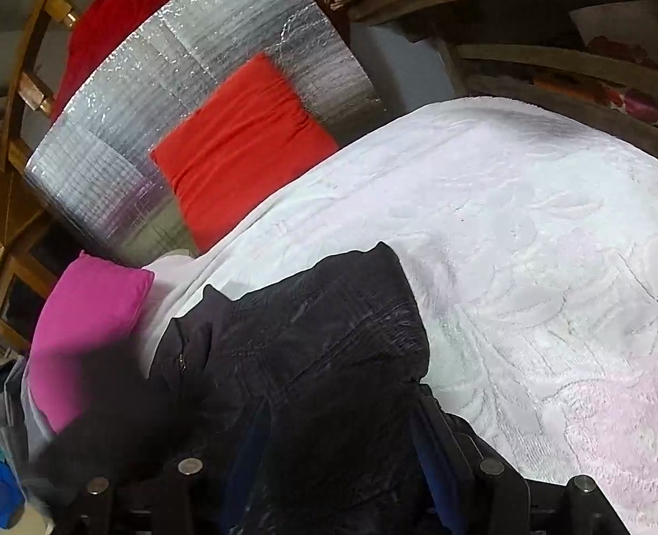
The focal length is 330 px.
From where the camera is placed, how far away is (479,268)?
0.230m

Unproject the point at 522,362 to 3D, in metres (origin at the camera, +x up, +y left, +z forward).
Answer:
(-0.053, -0.115, 0.166)

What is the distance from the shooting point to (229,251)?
20.40 inches

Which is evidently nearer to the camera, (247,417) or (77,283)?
(247,417)

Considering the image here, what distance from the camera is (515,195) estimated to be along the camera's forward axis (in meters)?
0.257

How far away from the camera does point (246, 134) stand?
0.655m

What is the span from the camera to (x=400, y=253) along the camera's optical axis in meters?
0.288

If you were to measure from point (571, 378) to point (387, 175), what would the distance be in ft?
1.042

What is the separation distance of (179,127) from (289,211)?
1.607 feet

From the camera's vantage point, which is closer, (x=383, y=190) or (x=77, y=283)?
(x=383, y=190)

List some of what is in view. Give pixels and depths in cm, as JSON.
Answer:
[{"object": "red cushion", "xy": [240, 142], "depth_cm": 65.8}, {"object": "pink cushion", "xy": [90, 335], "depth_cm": 41.9}]

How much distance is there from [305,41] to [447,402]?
2.686ft

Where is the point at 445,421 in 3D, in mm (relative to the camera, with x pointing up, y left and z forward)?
(-46, -36, 89)

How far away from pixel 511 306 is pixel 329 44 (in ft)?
2.519

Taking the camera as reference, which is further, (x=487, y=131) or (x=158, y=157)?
(x=158, y=157)

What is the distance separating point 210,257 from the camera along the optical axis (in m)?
0.555

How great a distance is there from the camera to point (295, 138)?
2.070ft

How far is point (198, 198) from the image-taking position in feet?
2.261
